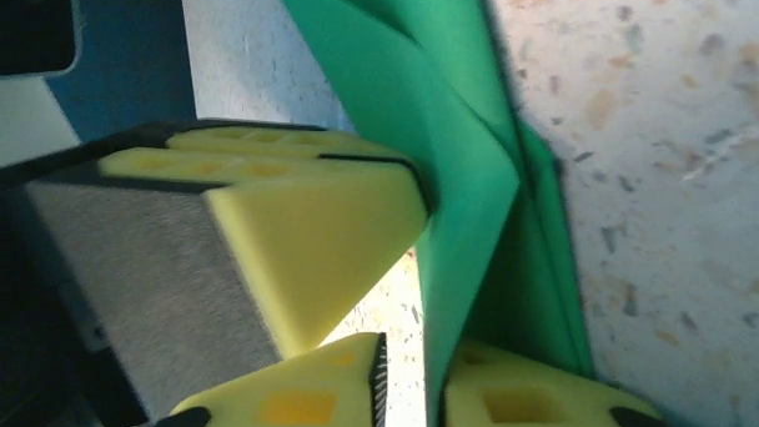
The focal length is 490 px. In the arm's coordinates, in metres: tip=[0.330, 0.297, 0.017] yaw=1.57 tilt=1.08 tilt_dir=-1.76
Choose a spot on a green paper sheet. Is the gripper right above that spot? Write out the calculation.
Green paper sheet: pixel (395, 30)
Spot straight below the gripper: (478, 332)
Error right in the image ~ -0.023 m
Error up in the image ~ 0.060 m
Image right, in the arm's axes = (cos(yaw), sin(yaw)) = (cos(1.57), sin(1.57)) = (0.001, 1.000)
Image up, in the arm's axes = (-sin(yaw), cos(yaw)) = (-1.000, 0.001)
Move = error right * image right + error up * image up = -0.023 * (0.001, 1.000) + 0.060 * (-1.000, 0.001) = (-0.060, -0.023) m
New position = tip + move = (0.330, 0.297) + (-0.060, -0.023) = (0.270, 0.274) m
Distance to move = sqrt((-0.060)**2 + (-0.023)**2) = 0.064 m
Lined up (within 0.02 m)? 0.064 >= 0.02, so no
